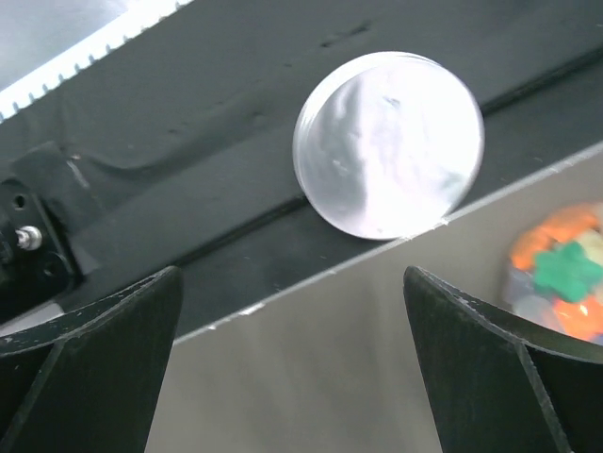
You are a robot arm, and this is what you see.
To center on the round silver lid near (388, 143), the arm must translate right.
